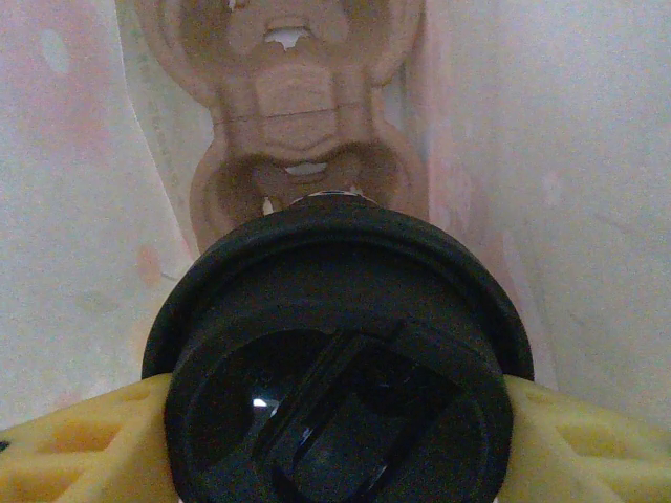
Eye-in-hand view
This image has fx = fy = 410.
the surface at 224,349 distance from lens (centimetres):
7.2
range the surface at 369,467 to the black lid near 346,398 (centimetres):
1.6
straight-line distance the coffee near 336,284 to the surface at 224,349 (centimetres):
2.3
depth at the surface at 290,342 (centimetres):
7.5
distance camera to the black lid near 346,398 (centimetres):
7.7
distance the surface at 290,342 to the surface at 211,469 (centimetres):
3.1
